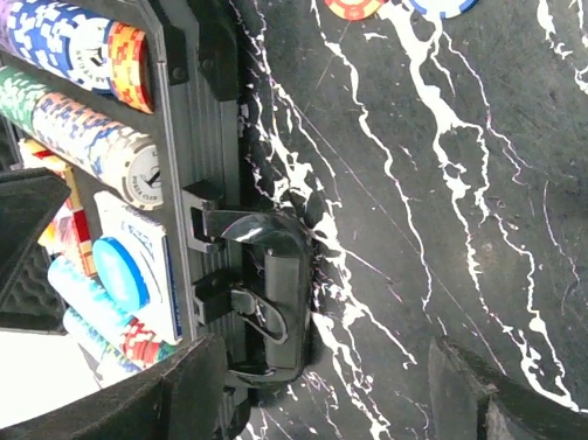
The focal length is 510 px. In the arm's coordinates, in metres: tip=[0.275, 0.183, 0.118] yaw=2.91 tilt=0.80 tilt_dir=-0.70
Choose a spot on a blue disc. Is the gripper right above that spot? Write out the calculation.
Blue disc: at (120, 274)
Going straight down, the gripper lands at: (491, 233)
Error right in the picture ≈ -0.194 m
Error up in the picture ≈ -0.061 m
Picture right, in the arm's axes = (cos(yaw), sin(yaw)) = (cos(2.91), sin(2.91)) = (-0.973, 0.230)
Picture up, in the arm's axes = (-sin(yaw), cos(yaw)) = (-0.230, -0.973)
Move = error right × picture right + error up × picture up = -0.194 × (-0.973, 0.230) + (-0.061) × (-0.230, -0.973) = (0.203, 0.015) m
New position = tip + move = (0.275, 0.183) + (0.203, 0.015) = (0.478, 0.198) m
Distance to move = √(0.203² + 0.015²) = 0.204 m
Lined up (within 0.02 m)? 0.204 ≥ 0.02, so no
